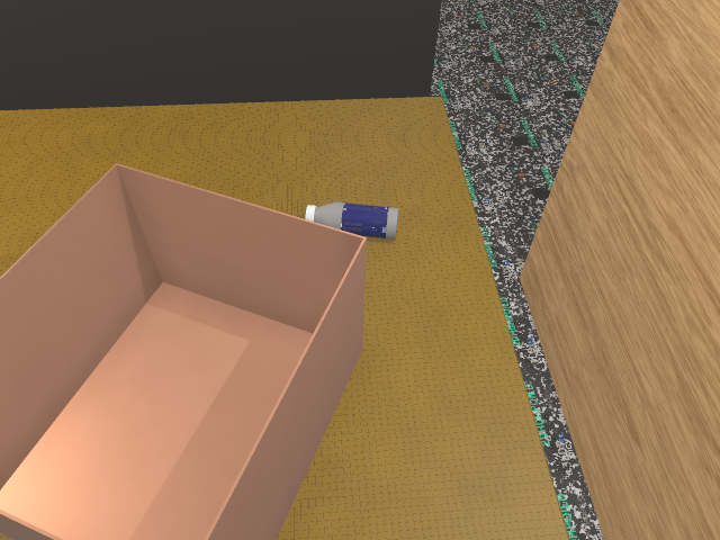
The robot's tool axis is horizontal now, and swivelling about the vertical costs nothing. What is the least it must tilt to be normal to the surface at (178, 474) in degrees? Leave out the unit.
90
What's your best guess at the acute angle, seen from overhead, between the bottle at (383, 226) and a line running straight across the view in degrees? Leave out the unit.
8
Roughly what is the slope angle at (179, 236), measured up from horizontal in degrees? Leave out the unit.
90
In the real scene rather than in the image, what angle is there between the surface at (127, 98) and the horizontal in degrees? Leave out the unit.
90
